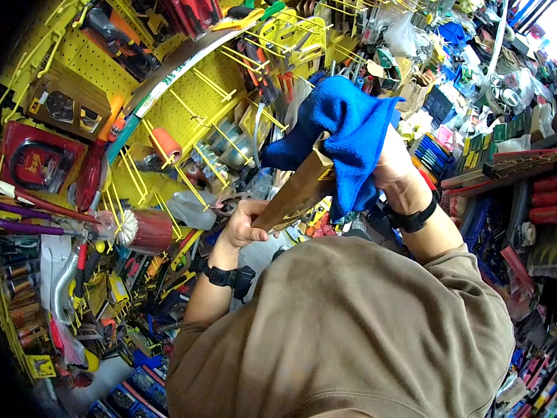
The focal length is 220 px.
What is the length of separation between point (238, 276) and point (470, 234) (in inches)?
35.27

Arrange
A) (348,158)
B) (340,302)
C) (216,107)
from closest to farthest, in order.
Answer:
1. (348,158)
2. (340,302)
3. (216,107)

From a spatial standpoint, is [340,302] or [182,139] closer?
[340,302]

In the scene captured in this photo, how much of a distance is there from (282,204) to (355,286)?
14.9cm

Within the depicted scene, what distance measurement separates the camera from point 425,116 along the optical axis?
145.2 cm

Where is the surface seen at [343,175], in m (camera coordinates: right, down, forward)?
(0.065, -0.034, 0.207)

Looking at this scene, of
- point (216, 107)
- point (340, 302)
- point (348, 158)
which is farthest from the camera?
point (216, 107)

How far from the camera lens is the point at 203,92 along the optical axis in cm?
69.2

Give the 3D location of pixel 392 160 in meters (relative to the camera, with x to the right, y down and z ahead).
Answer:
(0.123, -0.053, 0.205)

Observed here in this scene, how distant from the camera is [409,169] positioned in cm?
22.1

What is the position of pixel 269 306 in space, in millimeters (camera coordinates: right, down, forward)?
(-16, 140, 287)

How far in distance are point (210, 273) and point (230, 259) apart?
2.01 inches

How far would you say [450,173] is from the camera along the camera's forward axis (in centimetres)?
109.9

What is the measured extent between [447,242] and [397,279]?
0.140 metres

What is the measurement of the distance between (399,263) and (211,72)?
2.612 feet

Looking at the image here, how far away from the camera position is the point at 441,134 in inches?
52.82

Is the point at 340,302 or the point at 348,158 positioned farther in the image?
the point at 340,302

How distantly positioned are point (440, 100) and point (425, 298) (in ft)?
6.428

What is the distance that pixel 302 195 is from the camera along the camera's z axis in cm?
24.9

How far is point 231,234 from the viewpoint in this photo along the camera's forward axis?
372 millimetres

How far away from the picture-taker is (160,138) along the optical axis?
18.06 inches

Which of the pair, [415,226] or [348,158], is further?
[415,226]

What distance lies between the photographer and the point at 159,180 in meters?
0.846
